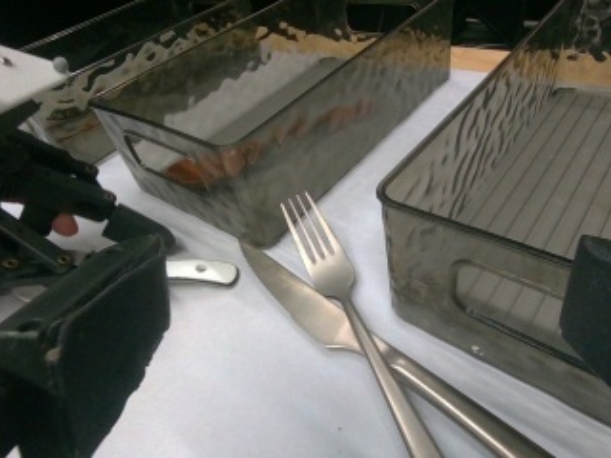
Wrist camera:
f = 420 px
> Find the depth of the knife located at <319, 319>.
21.1 centimeters.
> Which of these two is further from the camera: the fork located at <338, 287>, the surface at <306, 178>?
My answer is the surface at <306, 178>.
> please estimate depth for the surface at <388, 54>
Roughly 28.4 centimeters from the viewpoint.
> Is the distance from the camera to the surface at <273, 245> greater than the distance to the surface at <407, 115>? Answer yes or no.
No
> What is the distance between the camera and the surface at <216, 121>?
Roughly 37.9 centimeters from the viewpoint.
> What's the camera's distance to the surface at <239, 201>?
Around 23.3 centimeters.
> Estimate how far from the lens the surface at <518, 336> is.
Somewhere near 15.1 centimeters.
